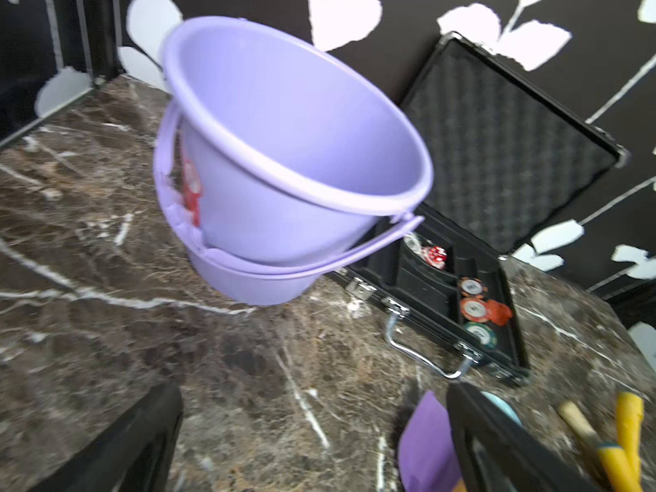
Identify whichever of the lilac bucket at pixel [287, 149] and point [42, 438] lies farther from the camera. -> The lilac bucket at pixel [287, 149]
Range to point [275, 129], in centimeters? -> Approximately 30.0cm
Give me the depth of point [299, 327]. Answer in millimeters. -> Approximately 294mm
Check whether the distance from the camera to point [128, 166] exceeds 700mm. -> No
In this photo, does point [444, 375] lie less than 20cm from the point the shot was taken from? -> No
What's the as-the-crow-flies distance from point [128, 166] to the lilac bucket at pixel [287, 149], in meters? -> Approximately 0.186m
